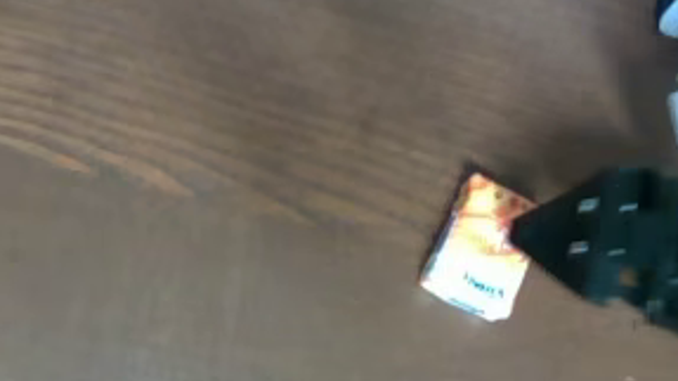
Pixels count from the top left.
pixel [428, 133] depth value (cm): 50.3
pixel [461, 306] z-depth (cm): 47.5
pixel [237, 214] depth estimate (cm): 46.8
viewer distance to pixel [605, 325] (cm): 49.1
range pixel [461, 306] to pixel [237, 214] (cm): 14.9
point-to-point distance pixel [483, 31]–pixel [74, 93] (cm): 26.7
